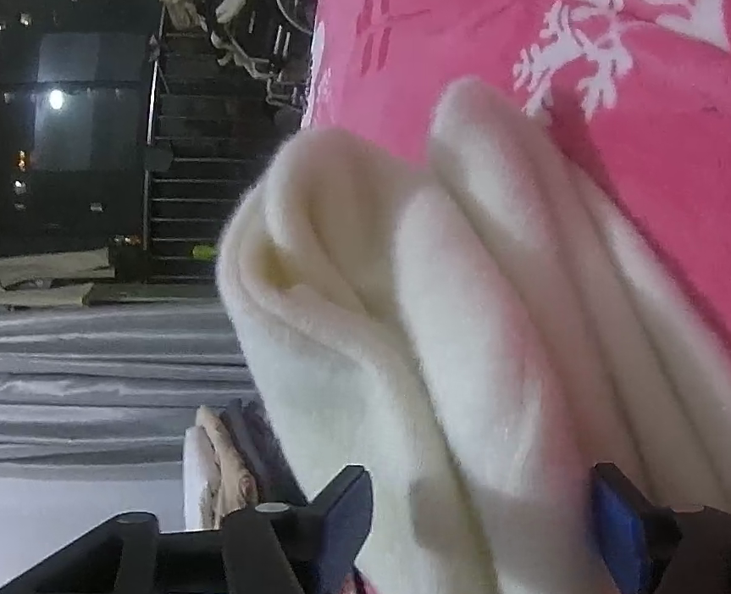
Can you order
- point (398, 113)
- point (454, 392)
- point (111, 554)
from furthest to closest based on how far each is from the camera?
1. point (398, 113)
2. point (454, 392)
3. point (111, 554)

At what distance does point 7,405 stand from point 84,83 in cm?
206.4

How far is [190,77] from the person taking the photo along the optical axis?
128.48 inches

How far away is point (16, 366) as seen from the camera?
1818 millimetres

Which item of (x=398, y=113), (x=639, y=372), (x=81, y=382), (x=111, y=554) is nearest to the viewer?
(x=111, y=554)

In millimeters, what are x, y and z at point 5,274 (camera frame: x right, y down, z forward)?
(-1838, -130, 2831)

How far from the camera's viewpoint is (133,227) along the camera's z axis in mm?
3433

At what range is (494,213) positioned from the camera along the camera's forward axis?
0.695ft

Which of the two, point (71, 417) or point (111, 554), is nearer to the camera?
point (111, 554)

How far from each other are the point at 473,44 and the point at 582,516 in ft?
1.032

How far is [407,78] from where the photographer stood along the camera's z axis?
0.503 metres

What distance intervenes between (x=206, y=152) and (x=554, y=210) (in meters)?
3.435

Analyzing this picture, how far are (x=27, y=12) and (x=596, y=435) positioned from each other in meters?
3.828

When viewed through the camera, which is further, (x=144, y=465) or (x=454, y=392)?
(x=144, y=465)

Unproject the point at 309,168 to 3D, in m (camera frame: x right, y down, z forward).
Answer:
(-0.019, -0.041, 0.201)

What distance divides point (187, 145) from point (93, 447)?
6.352 feet

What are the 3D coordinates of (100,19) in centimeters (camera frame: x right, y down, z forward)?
(-154.1, -153.6, 308.8)

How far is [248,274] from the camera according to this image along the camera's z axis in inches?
7.60

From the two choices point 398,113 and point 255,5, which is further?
point 255,5

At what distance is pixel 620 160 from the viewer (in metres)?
0.216

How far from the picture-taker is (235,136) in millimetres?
3418

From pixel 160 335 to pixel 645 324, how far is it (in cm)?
190.1

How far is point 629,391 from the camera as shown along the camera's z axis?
0.565 feet
